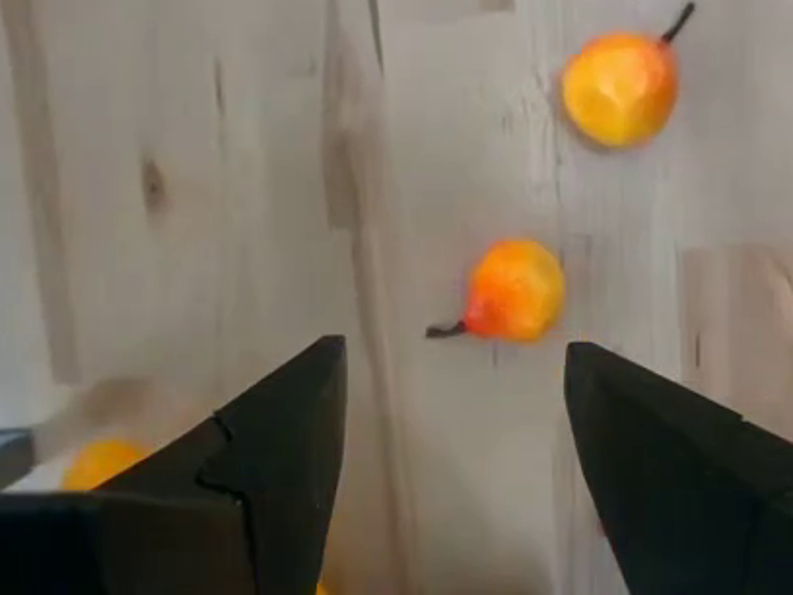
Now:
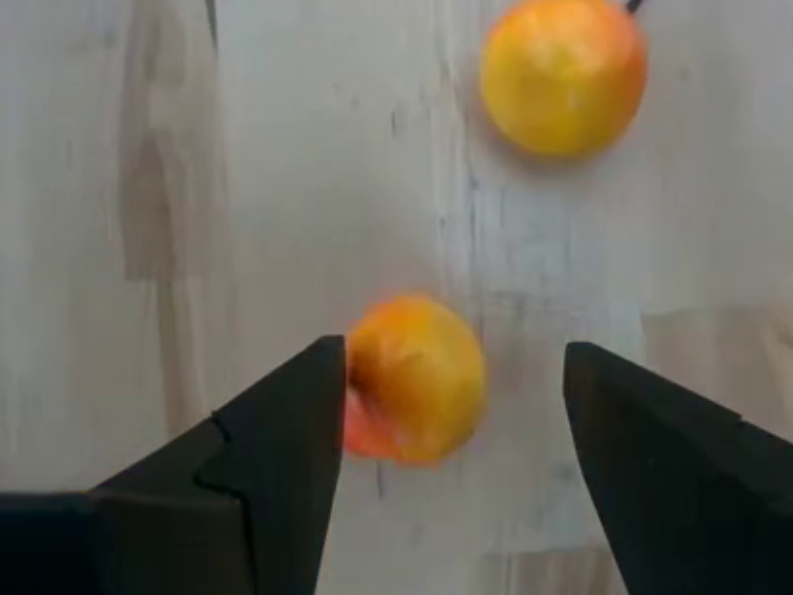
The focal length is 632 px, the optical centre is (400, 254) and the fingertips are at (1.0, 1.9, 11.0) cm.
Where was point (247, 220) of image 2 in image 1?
[407, 189]
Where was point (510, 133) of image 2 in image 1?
[585, 129]
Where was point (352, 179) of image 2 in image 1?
[476, 161]
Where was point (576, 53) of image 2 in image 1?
[628, 83]
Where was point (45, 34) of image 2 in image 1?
[271, 67]
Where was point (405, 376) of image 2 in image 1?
[512, 291]
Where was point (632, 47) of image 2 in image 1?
[667, 74]
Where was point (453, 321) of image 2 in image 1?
[544, 254]
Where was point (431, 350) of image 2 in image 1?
[529, 274]
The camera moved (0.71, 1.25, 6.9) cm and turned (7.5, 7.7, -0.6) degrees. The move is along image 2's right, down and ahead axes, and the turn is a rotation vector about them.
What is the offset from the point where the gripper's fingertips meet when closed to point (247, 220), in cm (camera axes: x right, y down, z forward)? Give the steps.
In image 1: (407, 189)
Lens distortion: small
Corrected for the turn = (407, 189) rotated by (-7.5, -7.7, 0.6) degrees = (322, 272)
Parallax in x = 322 − 247 = 75 px
Pixels from centre = 322 − 400 = -78 px
Depth = (focal length × move right − pixels from centre × move ahead) / parallax = (632 × 0.71 − (-78) × 6.9) / 75 = (448.72 − (-538.2)) / 75 = 986.92 / 75 = 13.2 cm
Right of the camera = (x − centre x) × depth / focal length = (247 − 400) × 13.2 / 632 = -3.2 cm
Down from the camera = (y − centre y) × depth / focal length = (220 − 254) × 13.2 / 632 = -0.7 cm
From the fingertips = (right, down, depth) − fingertips = (-3.2, -0.7, 13.2) − (1.0, 1.9, 11.0) = (-4.2, -2.6, 2.2) cm
Between the fingers? no
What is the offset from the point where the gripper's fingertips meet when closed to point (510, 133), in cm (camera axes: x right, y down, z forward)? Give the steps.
In image 1: (585, 129)
Lens distortion: small
Corrected for the turn = (585, 129) rotated by (-7.5, -7.7, 0.6) degrees = (494, 217)
Parallax in y = 217 − 133 = 84 px
Pixels from centre = 217 − 254 = -37 px
Depth = (focal length × move down − pixels from centre × move ahead) / parallax = (632 × 1.25 − (-37) × 6.9) / 84 = (790 − (-255.3)) / 84 = 1045.3 / 84 = 12.4 cm
Right of the camera = (x − centre x) × depth / focal length = (510 − 400) × 12.4 / 632 = 2.2 cm
Down from the camera = (y − centre y) × depth / focal length = (133 − 254) × 12.4 / 632 = -2.4 cm
From the fingertips = (right, down, depth) − fingertips = (2.2, -2.4, 12.4) − (1.0, 1.9, 11.0) = (1.2, -4.3, 1.4) cm
Between the fingers? no
